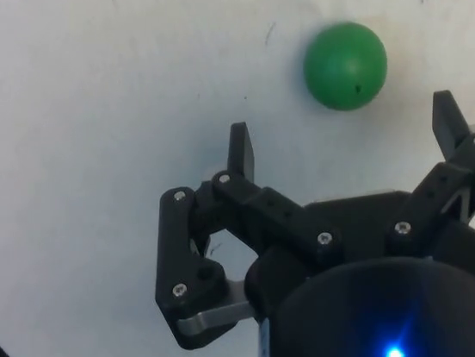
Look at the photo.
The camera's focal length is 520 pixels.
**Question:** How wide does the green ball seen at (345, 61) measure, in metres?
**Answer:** That'd be about 0.042 m.

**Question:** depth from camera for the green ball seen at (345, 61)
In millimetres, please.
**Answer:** Estimated at 257 mm.

